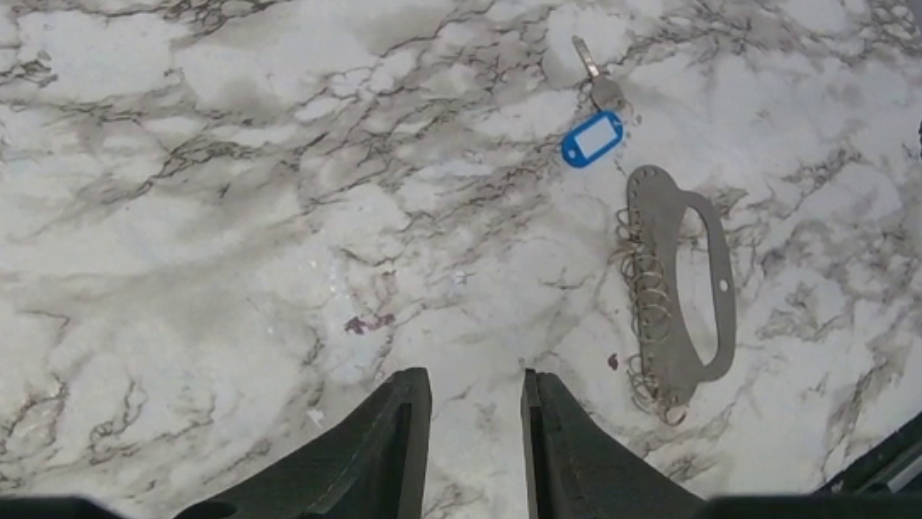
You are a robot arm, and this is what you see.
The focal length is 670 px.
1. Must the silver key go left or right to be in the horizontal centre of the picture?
left
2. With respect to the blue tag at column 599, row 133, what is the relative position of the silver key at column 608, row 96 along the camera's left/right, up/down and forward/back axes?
right 0.3 inches / up 1.0 inches / forward 0.5 inches
